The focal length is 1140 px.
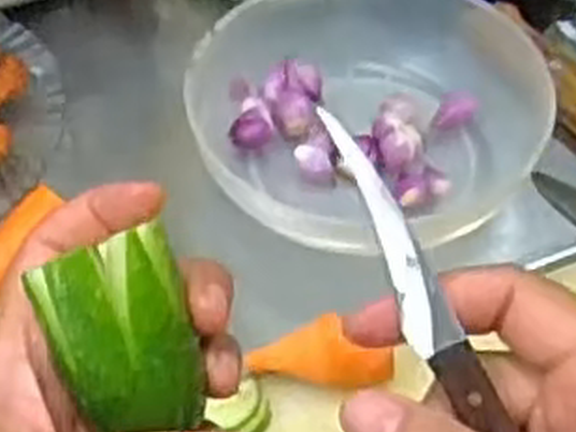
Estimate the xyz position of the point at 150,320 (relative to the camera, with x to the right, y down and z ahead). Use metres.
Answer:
(-0.033, 0.025, 0.274)

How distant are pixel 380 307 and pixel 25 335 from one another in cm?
8.9

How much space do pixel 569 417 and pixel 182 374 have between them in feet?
0.299

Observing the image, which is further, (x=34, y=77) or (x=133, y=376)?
(x=34, y=77)

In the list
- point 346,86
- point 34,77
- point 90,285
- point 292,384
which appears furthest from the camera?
point 346,86

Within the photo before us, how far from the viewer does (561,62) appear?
0.610 metres

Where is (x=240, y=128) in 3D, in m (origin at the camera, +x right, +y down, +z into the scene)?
(-0.025, -0.045, 0.585)

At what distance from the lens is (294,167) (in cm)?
58.2

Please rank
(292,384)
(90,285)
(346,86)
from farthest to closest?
(346,86) → (292,384) → (90,285)

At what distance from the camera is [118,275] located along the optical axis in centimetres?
27.3

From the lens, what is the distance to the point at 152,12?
69.1 cm

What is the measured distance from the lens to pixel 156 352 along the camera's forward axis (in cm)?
27.4

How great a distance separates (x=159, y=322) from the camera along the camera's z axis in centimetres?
27.5

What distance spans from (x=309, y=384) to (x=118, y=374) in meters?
0.241

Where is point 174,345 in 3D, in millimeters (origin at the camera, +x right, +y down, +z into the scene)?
(-28, 31, 277)

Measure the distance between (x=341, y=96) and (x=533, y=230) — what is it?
13.9 cm

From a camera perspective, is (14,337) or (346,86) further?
(346,86)

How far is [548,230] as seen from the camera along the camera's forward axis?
22.64 inches

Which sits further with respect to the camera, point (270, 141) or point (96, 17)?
point (96, 17)

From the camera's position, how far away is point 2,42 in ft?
1.945

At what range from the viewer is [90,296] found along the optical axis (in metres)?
0.271

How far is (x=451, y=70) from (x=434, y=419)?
38.1cm

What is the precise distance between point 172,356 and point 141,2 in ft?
1.467
